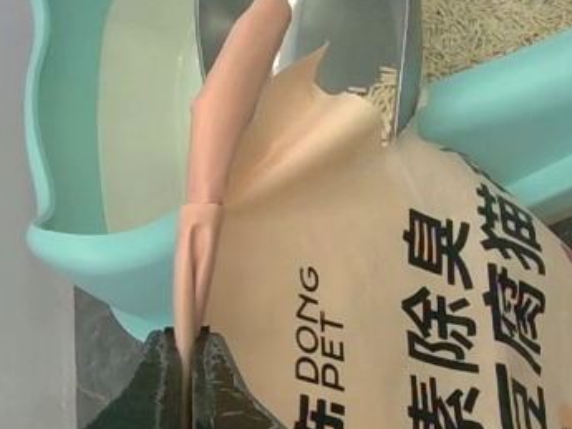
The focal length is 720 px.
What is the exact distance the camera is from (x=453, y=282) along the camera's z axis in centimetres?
20.5

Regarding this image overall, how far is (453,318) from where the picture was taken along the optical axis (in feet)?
0.651

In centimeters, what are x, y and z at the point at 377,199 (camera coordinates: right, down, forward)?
(2.4, -0.4, 20.0)

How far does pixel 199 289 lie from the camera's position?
0.460 ft

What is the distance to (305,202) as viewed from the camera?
0.601 ft

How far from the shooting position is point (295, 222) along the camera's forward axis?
0.587 ft

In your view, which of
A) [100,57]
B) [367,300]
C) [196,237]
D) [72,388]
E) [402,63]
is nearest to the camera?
[196,237]

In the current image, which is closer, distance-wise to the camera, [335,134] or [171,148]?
[335,134]

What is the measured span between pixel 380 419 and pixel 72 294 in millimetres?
534

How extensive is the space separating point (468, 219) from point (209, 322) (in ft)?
0.324

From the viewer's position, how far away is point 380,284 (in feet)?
0.621

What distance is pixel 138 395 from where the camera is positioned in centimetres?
10.5

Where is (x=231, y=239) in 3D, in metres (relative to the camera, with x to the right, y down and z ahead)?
(-0.013, 0.006, 0.165)

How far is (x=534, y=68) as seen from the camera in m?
0.274

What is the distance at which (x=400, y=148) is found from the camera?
0.701ft

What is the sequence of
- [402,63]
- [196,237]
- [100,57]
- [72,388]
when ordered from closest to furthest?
[196,237] < [402,63] < [100,57] < [72,388]

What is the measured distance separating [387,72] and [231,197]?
8.3 centimetres

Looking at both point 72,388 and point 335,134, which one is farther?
point 72,388

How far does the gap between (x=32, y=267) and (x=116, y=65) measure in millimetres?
217

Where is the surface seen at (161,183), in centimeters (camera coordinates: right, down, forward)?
(-9.4, -2.3, 53.0)

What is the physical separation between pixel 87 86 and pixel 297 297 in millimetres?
387

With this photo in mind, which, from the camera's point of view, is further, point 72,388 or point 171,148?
point 72,388

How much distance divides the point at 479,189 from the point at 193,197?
111 millimetres
